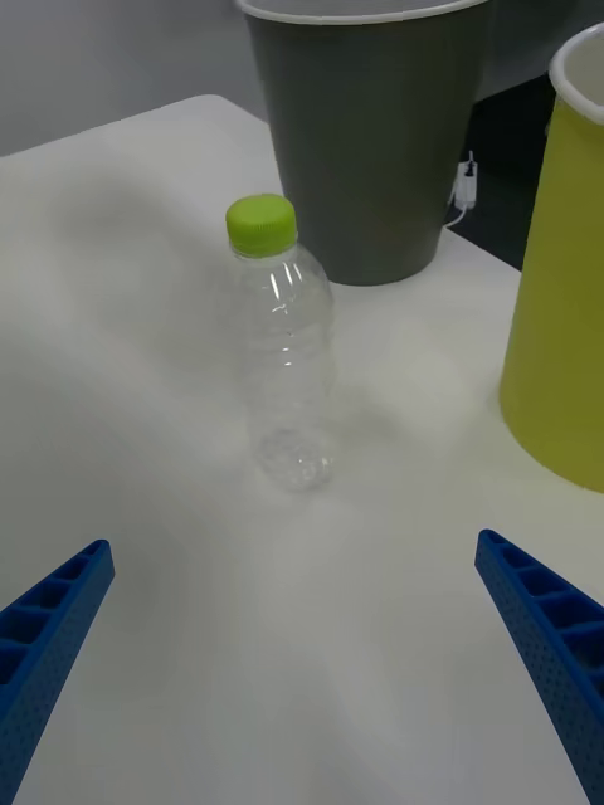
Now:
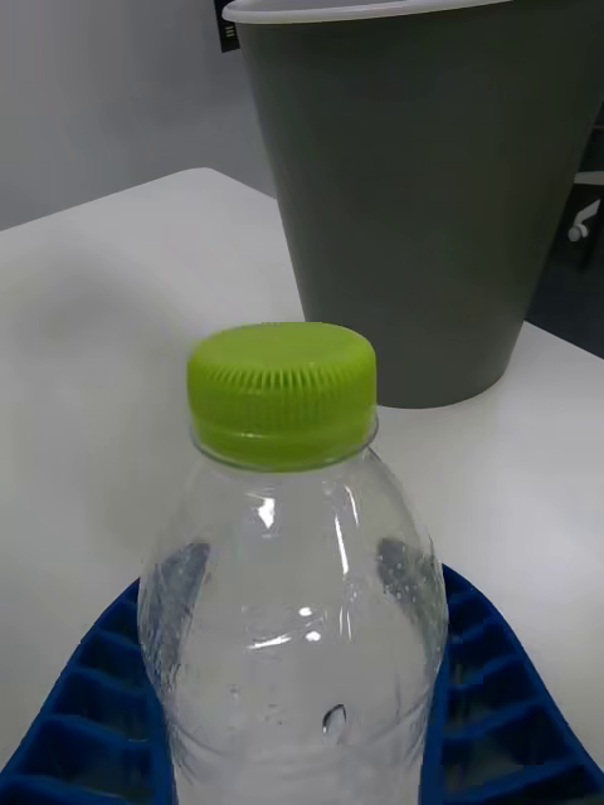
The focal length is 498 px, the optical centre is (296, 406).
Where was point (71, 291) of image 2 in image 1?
[107, 200]
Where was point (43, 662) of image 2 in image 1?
[121, 418]
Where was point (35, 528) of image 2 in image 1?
[105, 353]
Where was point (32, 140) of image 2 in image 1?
[42, 57]
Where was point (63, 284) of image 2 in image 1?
[100, 195]
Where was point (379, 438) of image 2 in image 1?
[336, 303]
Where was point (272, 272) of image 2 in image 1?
[268, 189]
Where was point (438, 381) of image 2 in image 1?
[377, 264]
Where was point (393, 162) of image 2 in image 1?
[340, 110]
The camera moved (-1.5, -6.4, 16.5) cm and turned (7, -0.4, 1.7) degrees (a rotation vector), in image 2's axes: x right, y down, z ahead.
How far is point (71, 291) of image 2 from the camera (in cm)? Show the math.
Match in image 1: (107, 200)
Lens distortion: small
With the camera's turn undone = (107, 200) rotated by (-7, 0.4, -1.7) degrees = (114, 274)
Shift in x = 114 - 71 = 43 px
Pixels from centre = 114 - 296 = -182 px
Depth = (focal length * move right - pixels from centre * move ahead) / shift = (498 * (-1.5) - (-182) * 16.5) / 43 = (-747 - (-3003)) / 43 = 2256 / 43 = 52.5 cm
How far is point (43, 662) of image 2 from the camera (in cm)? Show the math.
Match in image 1: (121, 418)
Lens distortion: small
With the camera's turn undone = (121, 418) rotated by (-7, 0.4, -1.7) degrees = (124, 484)
Shift in y = 484 - 662 = -178 px
Pixels from centre = 484 - 406 = 78 px
Depth = (focal length * move down - pixels from centre * move ahead) / shift = (498 * (-6.4) - 78 * 16.5) / (-178) = (-3187.2 - 1287) / (-178) = -4474.2 / (-178) = 25.1 cm
